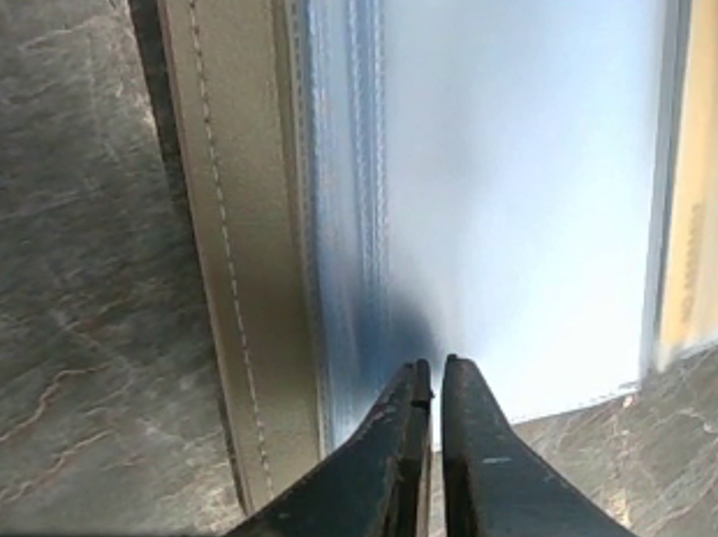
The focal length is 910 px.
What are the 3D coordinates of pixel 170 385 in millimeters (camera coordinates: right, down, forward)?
(-27, 17, 137)

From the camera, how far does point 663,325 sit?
178 mm

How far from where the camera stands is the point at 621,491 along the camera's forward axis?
202 millimetres

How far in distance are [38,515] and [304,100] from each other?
0.070 m

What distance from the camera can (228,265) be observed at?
0.433 feet

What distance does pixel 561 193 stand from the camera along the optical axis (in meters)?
0.151

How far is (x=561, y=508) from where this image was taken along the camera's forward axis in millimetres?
86

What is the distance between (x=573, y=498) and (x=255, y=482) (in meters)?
0.073

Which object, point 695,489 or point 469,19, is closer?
point 469,19

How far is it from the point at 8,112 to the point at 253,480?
0.228 ft

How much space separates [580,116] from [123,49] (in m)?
0.072

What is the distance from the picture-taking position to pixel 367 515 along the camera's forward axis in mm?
85

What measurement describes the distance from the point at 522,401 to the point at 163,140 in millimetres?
83

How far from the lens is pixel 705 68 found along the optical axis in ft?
0.510

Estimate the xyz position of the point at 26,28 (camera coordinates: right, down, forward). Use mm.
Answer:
(-39, -28, 110)

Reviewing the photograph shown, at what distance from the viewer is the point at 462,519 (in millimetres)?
83

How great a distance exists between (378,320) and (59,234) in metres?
0.050

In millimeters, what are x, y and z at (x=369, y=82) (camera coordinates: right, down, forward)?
(2, -26, 128)

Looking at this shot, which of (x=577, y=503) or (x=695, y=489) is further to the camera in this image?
(x=695, y=489)

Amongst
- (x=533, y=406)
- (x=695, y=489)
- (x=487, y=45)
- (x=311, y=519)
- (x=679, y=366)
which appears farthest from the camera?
(x=695, y=489)

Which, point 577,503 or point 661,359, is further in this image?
point 661,359

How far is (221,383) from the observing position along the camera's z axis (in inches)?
5.54

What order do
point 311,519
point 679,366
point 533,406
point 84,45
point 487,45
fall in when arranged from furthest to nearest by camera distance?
point 679,366
point 533,406
point 487,45
point 84,45
point 311,519
